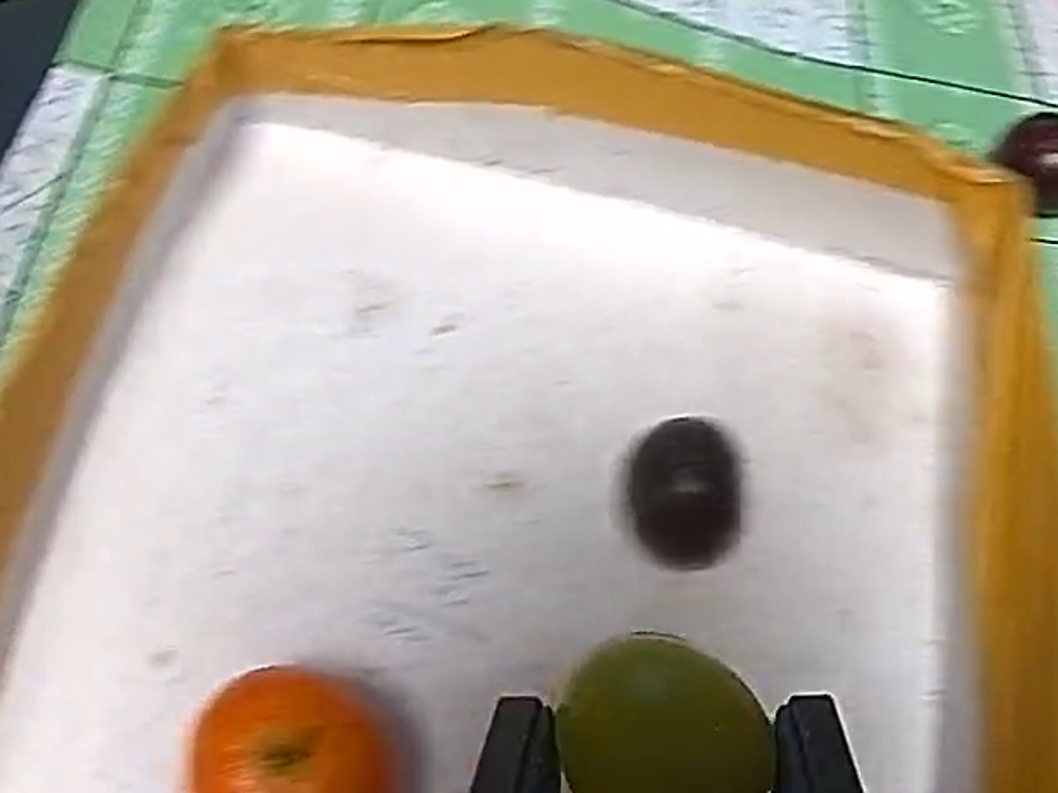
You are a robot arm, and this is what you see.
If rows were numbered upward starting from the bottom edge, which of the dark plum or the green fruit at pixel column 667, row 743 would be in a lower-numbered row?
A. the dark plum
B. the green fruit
B
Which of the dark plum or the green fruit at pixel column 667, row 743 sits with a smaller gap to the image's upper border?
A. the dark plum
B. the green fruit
A
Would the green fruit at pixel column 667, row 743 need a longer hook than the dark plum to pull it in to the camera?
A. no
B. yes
A
